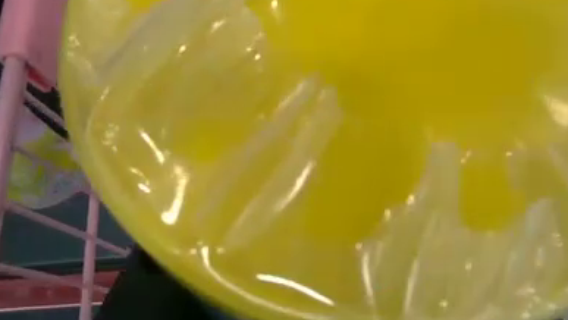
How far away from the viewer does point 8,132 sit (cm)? That's 16.2 cm.
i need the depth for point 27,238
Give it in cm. I'd estimate 37.5 cm.
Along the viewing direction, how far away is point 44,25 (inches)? It's about 7.2 in away.
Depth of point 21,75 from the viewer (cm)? 17.1 cm or so.
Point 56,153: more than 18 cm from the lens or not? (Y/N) Y.
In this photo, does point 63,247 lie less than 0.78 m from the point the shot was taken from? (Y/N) Y.
